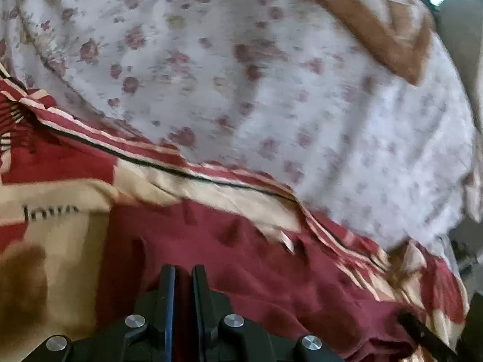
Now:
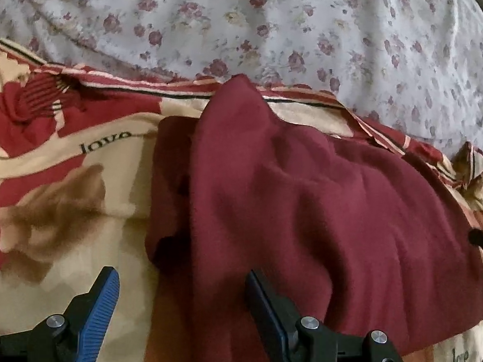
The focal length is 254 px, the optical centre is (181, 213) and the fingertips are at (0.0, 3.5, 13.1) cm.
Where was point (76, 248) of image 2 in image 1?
[20, 349]
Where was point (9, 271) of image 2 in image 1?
out of view
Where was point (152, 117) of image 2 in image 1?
[104, 188]
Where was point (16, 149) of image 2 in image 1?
out of view
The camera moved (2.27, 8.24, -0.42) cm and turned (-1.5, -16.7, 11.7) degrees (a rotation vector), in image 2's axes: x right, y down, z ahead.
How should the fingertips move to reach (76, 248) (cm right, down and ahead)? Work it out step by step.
In image 1: (20, 349)
Lens distortion: too large to triangulate
Depth by eye ~ 15.9 cm
Right of the camera ~ -7.1 cm
Down from the camera ~ 2.3 cm
From the fingertips = (right, down, depth) - fingertips = (-7.1, 2.3, 15.9) - (0.0, 3.5, 13.1) = (-7.1, -1.2, 2.8) cm
Would the fingertips close on that exact spot? no
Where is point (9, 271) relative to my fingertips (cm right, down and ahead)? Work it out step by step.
In image 1: out of view, so can't triangulate
Depth by eye ~ 15.3 cm
Right of the camera ~ -12.8 cm
Down from the camera ~ 4.3 cm
From the fingertips = (right, down, depth) - fingertips = (-12.8, 4.3, 15.3) - (0.0, 3.5, 13.1) = (-12.8, 0.8, 2.2) cm
Would the fingertips close on that exact spot? no
